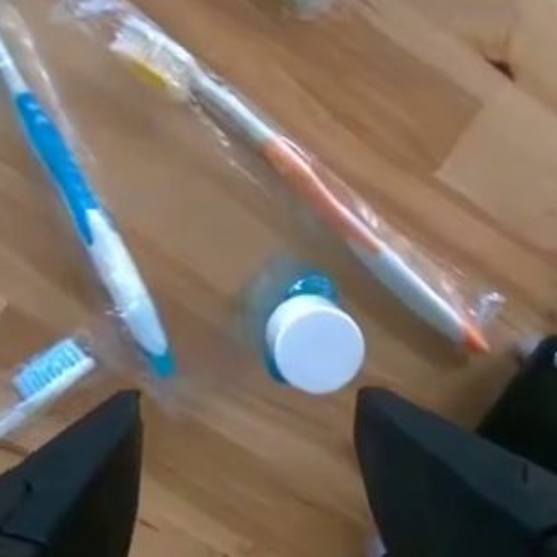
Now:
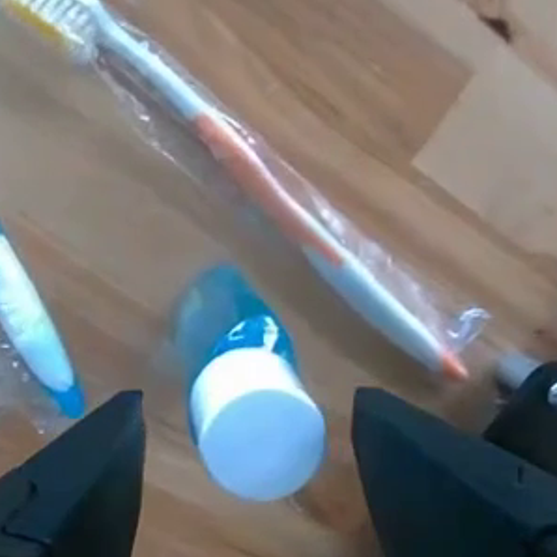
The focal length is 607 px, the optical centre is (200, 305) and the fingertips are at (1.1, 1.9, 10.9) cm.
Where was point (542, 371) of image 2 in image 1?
[548, 341]
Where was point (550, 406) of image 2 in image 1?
[556, 369]
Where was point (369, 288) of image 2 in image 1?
[402, 274]
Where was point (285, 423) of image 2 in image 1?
[337, 337]
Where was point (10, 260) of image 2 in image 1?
[121, 250]
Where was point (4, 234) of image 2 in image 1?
[118, 230]
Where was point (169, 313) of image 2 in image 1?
[240, 294]
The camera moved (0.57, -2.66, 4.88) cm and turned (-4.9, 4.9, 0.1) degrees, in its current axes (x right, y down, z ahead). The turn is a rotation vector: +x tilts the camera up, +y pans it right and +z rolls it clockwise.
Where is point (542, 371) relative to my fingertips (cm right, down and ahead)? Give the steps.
Match in image 1: (548, 341)
Lens distortion: small
Without the rotation = (548, 341) rotated by (4.9, -4.9, -0.1) degrees = (482, 288)
Disparity in y = 288 − 371 = -83 px
Pixels from centre = 288 − 305 = -17 px
Depth = (focal length × move down − pixels from centre × move ahead) ÷ disparity = (607 × (-2.66) − (-17) × 4.88) ÷ (-83) = (-1614.62 − (-82.96)) ÷ (-83) = -1531.66 ÷ (-83) = 18.5 cm
Right of the camera = (x − centre x) × depth ÷ focal length = (542 − 200) × 18.5 ÷ 607 = 10.4 cm
Down from the camera = (y − centre y) × depth ÷ focal length = (371 − 305) × 18.5 ÷ 607 = 2.0 cm
Offset = (right, down, depth) − fingertips = (10.4, 2.0, 18.5) − (1.1, 1.9, 10.9) = (9.3, 0.1, 7.6) cm
If I closed now, would that point be between the fingertips? no
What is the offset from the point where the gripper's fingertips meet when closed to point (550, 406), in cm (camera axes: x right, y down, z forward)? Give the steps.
Match in image 1: (556, 369)
Lens distortion: small
Without the rotation = (556, 369) rotated by (4.9, -4.9, -0.1) degrees = (488, 315)
Disparity in y = 315 − 406 = -91 px
Pixels from centre = 315 − 305 = 10 px
Depth = (focal length × move down − pixels from centre × move ahead) ÷ disparity = (607 × (-2.66) − 10 × 4.88) ÷ (-91) = (-1614.62 − 48.8) ÷ (-91) = -1663.42 ÷ (-91) = 18.3 cm
Right of the camera = (x − centre x) × depth ÷ focal length = (550 − 200) × 18.3 ÷ 607 = 10.6 cm
Down from the camera = (y − centre y) × depth ÷ focal length = (406 − 305) × 18.3 ÷ 607 = 3.0 cm
Offset = (right, down, depth) − fingertips = (10.6, 3.0, 18.3) − (1.1, 1.9, 10.9) = (9.5, 1.1, 7.4) cm
If I closed now, would that point be between the fingertips? no
